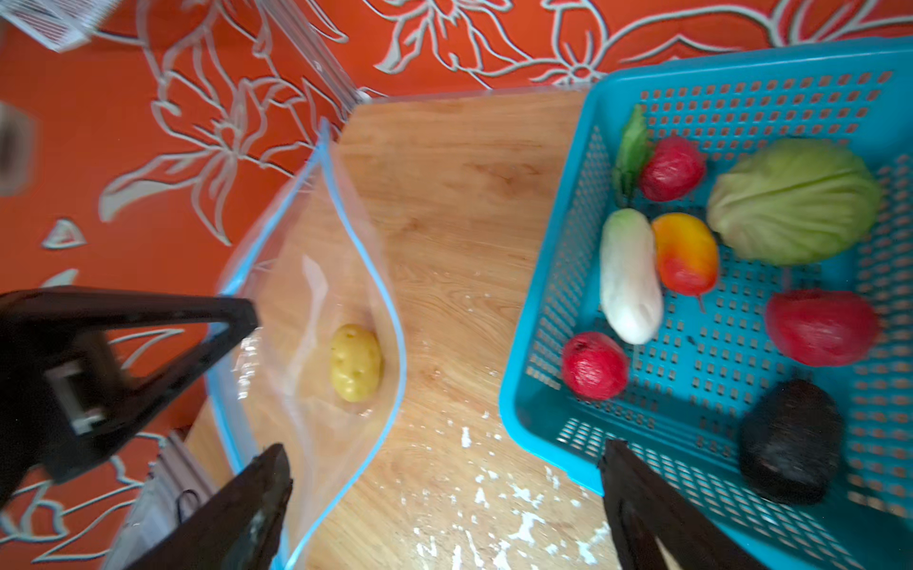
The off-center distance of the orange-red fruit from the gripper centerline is 22.5 cm right.
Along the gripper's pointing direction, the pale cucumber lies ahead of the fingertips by 20.9 cm.
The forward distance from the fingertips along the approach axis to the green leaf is 28.5 cm.
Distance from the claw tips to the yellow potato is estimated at 35.1 cm.
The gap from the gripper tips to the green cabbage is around 32.5 cm.
